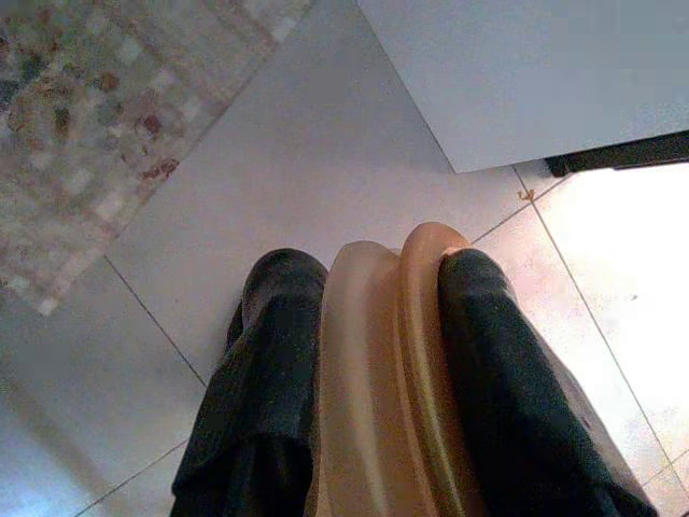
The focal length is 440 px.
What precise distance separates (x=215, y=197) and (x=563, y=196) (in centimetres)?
55.3

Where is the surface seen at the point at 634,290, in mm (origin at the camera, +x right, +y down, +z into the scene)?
(506, 55, 773)

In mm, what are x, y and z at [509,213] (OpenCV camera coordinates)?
(258, -73, 703)

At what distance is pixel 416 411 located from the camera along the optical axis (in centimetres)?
6.5

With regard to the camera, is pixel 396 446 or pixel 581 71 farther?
pixel 581 71

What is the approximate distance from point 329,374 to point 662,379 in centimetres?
96.6

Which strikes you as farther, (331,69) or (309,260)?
(331,69)

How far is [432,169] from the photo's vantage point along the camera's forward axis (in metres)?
0.664

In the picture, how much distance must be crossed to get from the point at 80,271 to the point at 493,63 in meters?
0.590

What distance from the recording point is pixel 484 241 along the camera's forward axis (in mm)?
701

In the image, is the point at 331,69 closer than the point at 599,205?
Yes

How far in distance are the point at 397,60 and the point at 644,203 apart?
49.8cm

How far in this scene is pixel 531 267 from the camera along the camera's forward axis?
28.63 inches

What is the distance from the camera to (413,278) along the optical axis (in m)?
0.082

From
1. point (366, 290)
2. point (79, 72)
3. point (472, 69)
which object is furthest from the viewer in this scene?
point (79, 72)

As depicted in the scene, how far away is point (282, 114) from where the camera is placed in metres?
0.619

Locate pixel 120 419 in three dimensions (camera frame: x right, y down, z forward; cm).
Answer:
(-33.8, 23.6, 64.0)

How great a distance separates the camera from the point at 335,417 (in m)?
0.066

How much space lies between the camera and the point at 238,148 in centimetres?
61.7

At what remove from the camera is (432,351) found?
0.071 m

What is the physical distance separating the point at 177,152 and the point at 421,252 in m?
0.594

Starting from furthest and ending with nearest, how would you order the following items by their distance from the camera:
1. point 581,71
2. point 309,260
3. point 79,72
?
point 79,72
point 581,71
point 309,260

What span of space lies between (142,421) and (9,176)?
386mm
